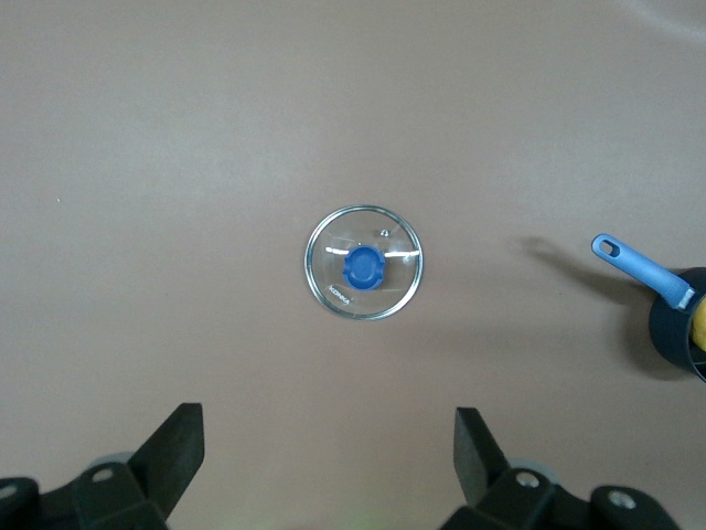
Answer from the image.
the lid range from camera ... 57.9 cm
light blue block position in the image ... No light blue block in view
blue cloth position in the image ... Not in frame
